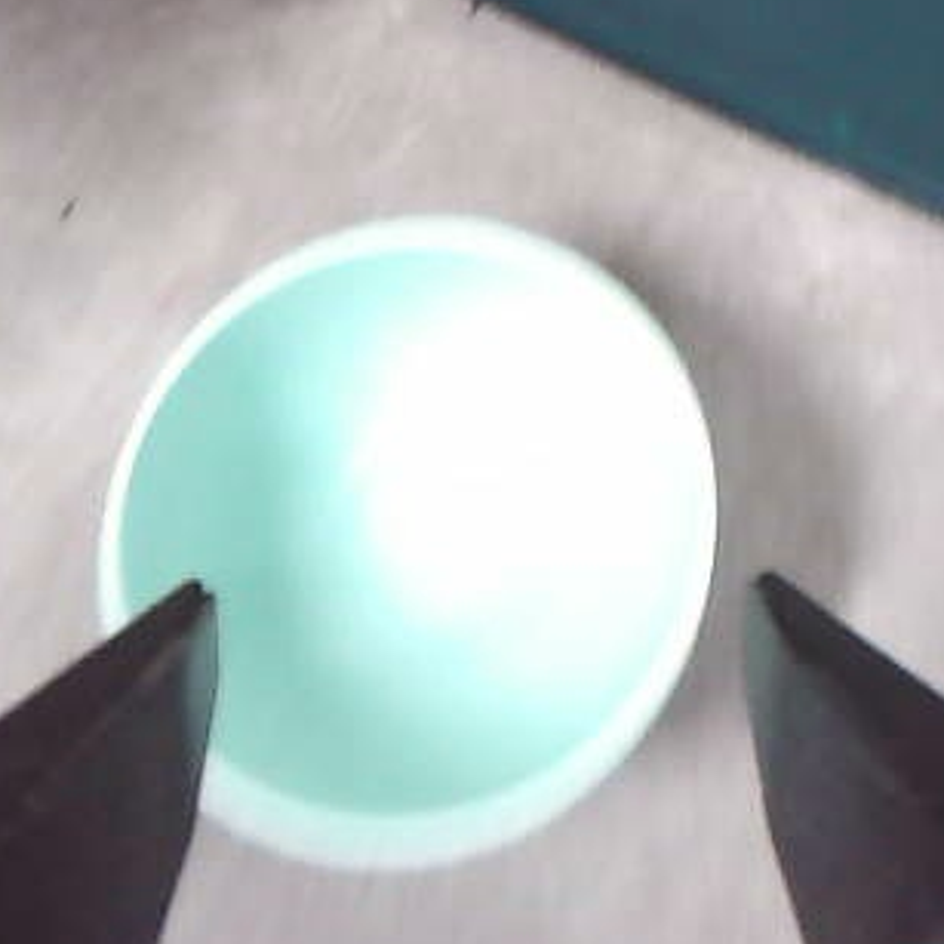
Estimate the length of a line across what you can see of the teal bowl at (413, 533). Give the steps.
Physical size ≈ 12.2 cm
Edge pixels: (267, 264), (564, 806)
Apparent size = √((564 - 267)² + (806 - 264)²) = 618 px
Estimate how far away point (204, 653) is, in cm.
11.7
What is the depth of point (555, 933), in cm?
28.0
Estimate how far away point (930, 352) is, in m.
0.300
